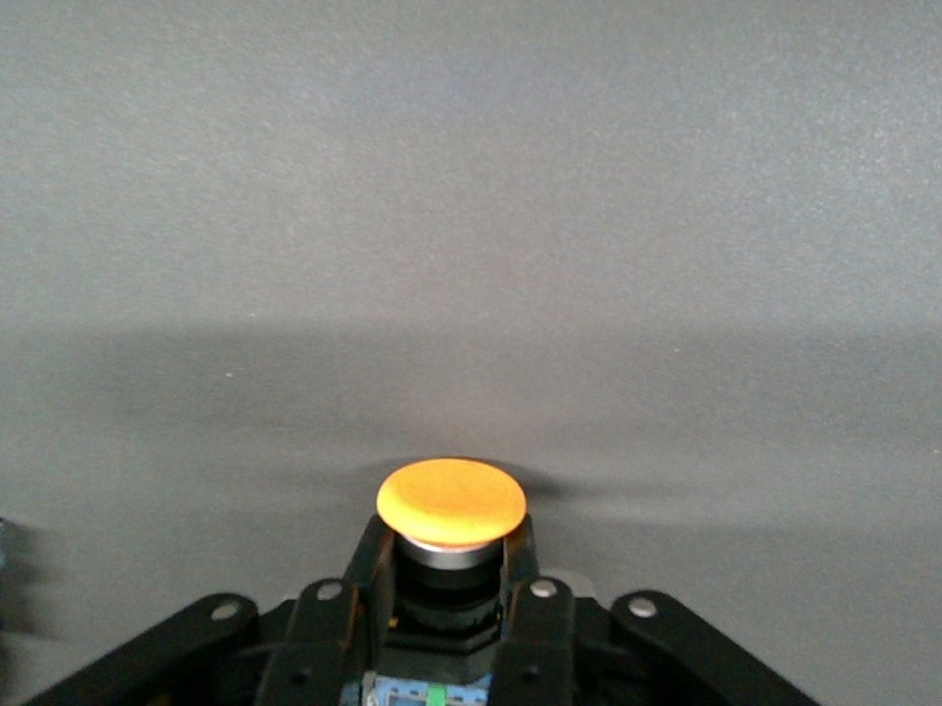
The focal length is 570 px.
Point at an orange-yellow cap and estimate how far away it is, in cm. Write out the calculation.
Position in the image: (436, 500)
Edges: (377, 503), (524, 503)
Apparent size = 524 − 377 = 147 px
True size ≈ 3.9 cm
Depth = focal length × true size / apparent size = 570 × 3.9 / 147 = 15.1 cm
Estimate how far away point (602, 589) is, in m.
0.17
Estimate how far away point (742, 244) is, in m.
0.15
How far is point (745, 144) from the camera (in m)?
0.15
